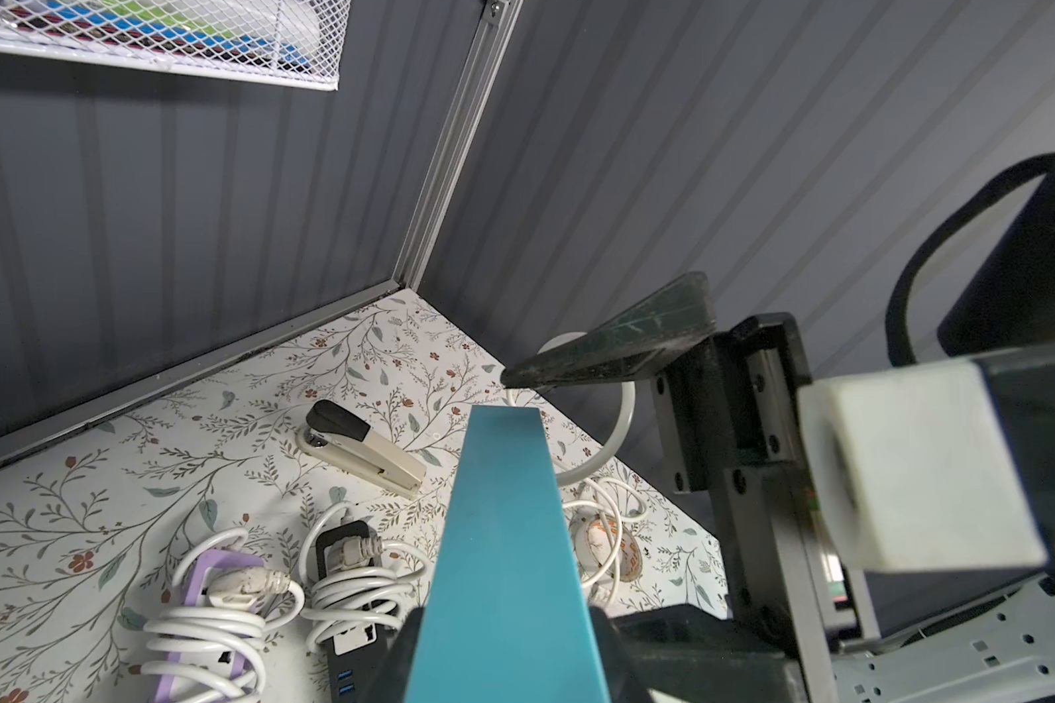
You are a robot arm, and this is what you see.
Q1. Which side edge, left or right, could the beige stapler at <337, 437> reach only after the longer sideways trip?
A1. Right.

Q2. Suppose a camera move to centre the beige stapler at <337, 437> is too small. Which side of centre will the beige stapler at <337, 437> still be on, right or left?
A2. Left.

